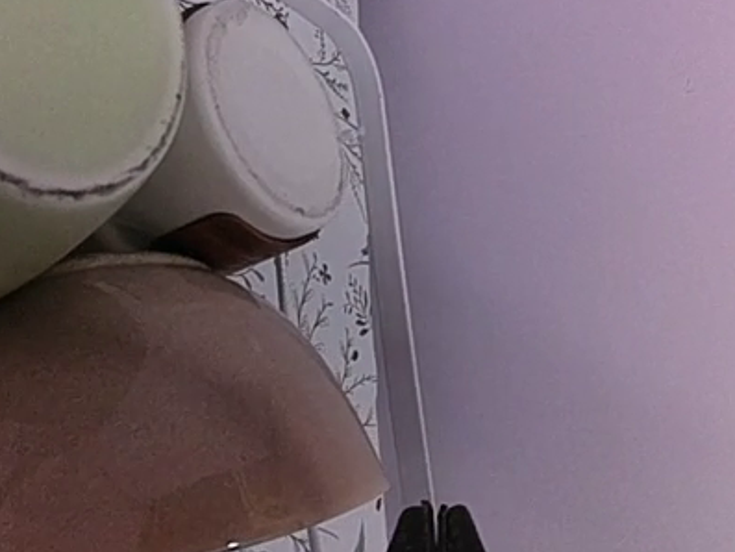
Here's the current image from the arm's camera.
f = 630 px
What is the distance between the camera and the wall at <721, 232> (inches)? It's 14.9 inches away.
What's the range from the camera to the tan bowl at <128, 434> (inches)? I'd estimate 4.1 inches.
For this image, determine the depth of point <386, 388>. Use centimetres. I'd estimate 42.3 centimetres.
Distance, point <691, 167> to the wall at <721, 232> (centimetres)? The distance is about 5.2 centimetres.
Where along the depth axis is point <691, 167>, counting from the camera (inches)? Approximately 15.6 inches.
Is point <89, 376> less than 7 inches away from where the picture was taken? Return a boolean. true
